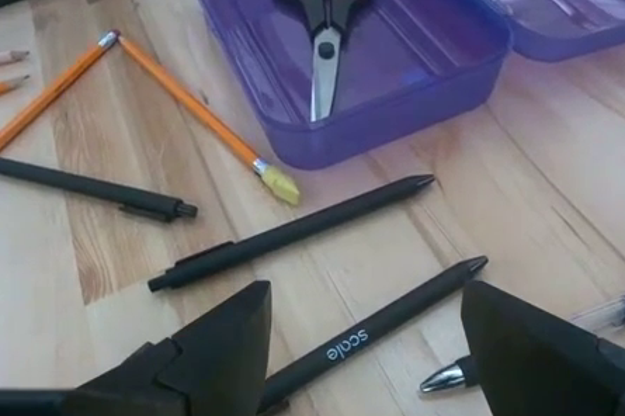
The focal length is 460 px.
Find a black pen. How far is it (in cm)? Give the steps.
Position in the image: (231, 253)
Edges: (149, 285), (433, 177)
Apparent span = √((433 - 149)² + (285 - 177)²) = 304 px
Physical span ≈ 14.4 cm
Distance = focal length × physical span / apparent span = 460 × 14.4 / 304 = 21.8 cm
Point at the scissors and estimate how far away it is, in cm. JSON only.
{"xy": [330, 4], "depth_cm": 30.4}
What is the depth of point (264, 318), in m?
0.095
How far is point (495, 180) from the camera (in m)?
0.229
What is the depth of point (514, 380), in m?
0.083
